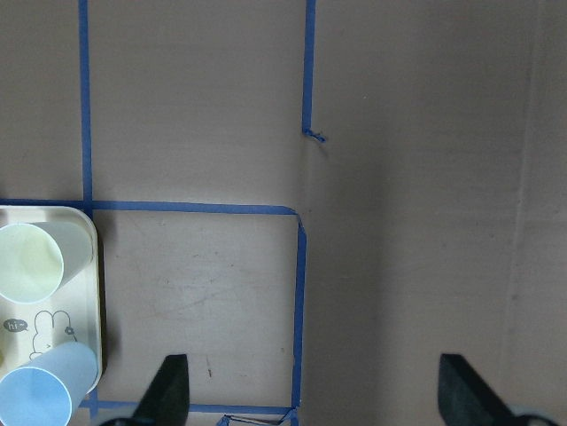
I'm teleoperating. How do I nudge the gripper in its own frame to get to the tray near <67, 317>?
Left 26.9 centimeters / down 9.7 centimeters / forward 30.7 centimeters

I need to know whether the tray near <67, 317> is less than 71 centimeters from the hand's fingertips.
Yes

